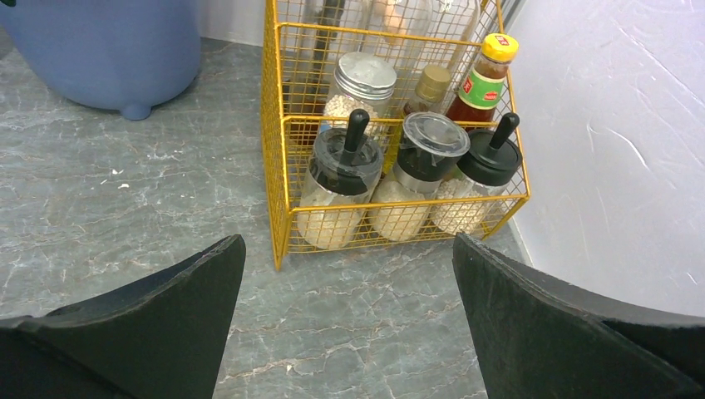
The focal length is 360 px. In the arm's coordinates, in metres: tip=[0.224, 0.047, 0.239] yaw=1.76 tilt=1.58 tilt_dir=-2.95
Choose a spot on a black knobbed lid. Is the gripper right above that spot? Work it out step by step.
Black knobbed lid: at (490, 162)
Going straight down, the gripper lands at: (296, 379)
Offset right in the image ≈ 0.159 m
Offset up in the image ≈ 0.168 m
Image right, in the arm's axes = (cos(yaw), sin(yaw)) = (cos(1.76), sin(1.76)) = (-0.188, 0.982)
Image up, in the arm's axes = (-sin(yaw), cos(yaw)) = (-0.982, -0.188)
Move = offset right * image right + offset up * image up = 0.159 * (-0.188, 0.982) + 0.168 * (-0.982, -0.188) = (-0.195, 0.125) m
New position = tip + move = (0.224, 0.047) + (-0.195, 0.125) = (0.029, 0.172) m
Distance to move = sqrt((-0.195)^2 + 0.125^2) = 0.232 m
Lined up (within 0.02 m)? 0.232 >= 0.02, so no
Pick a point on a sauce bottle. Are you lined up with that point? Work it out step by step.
Sauce bottle: at (473, 105)
Going straight down, the gripper lands at: (296, 379)
Offset right in the image ≈ 0.148 m
Offset up in the image ≈ 0.233 m
Image right, in the arm's axes = (cos(yaw), sin(yaw)) = (cos(1.76), sin(1.76)) = (-0.188, 0.982)
Image up, in the arm's axes = (-sin(yaw), cos(yaw)) = (-0.982, -0.188)
Move = offset right * image right + offset up * image up = 0.148 * (-0.188, 0.982) + 0.233 * (-0.982, -0.188) = (-0.257, 0.102) m
New position = tip + move = (0.224, 0.047) + (-0.257, 0.102) = (-0.033, 0.149) m
Distance to move = sqrt((-0.257)^2 + 0.102^2) = 0.277 m
Lined up (within 0.02 m)? 0.277 >= 0.02, so no
